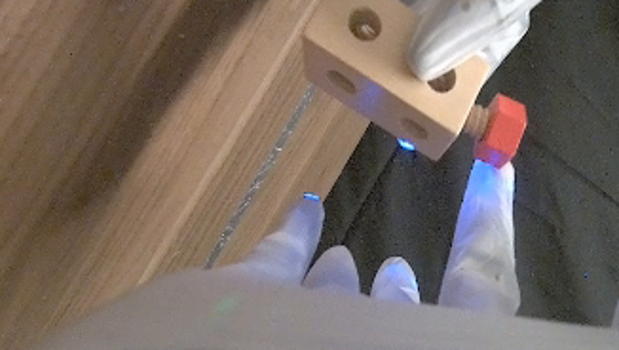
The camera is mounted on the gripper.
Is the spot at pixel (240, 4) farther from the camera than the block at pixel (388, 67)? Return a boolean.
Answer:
true
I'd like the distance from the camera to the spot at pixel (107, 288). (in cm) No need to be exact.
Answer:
29
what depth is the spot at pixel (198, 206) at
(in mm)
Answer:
332
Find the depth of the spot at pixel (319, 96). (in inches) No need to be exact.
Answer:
17
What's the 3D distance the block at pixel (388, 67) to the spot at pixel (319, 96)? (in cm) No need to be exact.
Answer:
28
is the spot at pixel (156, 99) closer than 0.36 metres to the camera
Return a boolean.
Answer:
true
